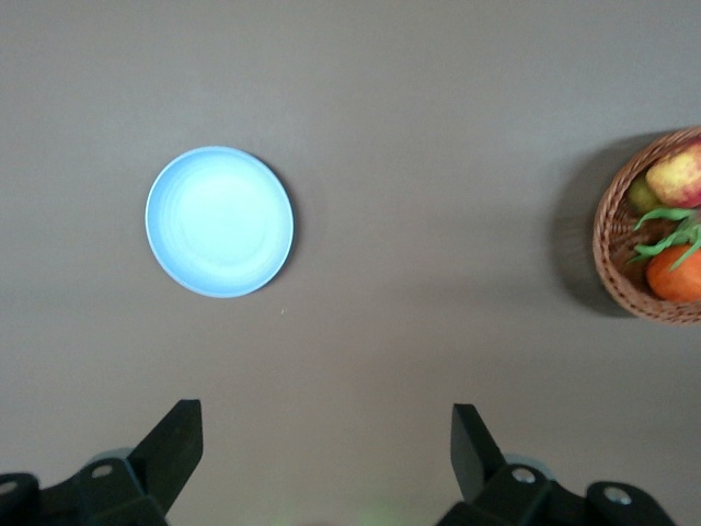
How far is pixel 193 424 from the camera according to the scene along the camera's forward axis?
14.5 centimetres

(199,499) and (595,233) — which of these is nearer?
(595,233)

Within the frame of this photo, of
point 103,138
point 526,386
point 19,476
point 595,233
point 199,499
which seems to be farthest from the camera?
point 199,499

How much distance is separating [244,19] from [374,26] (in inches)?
6.48

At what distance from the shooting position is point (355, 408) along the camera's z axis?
0.65 metres

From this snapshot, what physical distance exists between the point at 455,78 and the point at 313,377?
0.46 m

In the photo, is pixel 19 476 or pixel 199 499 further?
pixel 199 499

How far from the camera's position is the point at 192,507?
69.3 centimetres

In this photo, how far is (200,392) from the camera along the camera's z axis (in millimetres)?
648

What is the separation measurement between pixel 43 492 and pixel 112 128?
1.899 feet

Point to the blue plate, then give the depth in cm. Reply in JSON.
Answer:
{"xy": [219, 221], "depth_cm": 58.4}

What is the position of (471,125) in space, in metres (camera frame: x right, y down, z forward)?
(0.154, -0.186, 0.555)

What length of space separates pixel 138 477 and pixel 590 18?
2.148 feet

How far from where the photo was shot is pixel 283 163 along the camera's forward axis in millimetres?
572

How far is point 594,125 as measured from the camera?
55.0 centimetres

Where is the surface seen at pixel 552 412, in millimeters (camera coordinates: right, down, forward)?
(300, 219, 637)

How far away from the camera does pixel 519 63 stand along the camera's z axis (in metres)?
0.54

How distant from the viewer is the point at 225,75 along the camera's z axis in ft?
1.80
